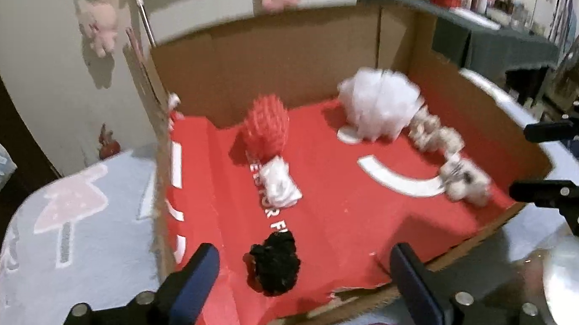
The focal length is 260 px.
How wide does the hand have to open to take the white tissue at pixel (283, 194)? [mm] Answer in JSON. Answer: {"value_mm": 26}
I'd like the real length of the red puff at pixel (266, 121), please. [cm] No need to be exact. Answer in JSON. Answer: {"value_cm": 7}
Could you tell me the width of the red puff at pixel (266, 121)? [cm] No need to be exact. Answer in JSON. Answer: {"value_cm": 5}
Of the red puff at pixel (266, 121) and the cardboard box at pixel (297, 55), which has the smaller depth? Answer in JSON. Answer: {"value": "red puff"}
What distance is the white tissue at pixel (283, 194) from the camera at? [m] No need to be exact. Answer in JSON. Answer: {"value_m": 0.23}
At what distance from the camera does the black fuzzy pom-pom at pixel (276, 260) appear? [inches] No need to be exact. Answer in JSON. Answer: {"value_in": 7}
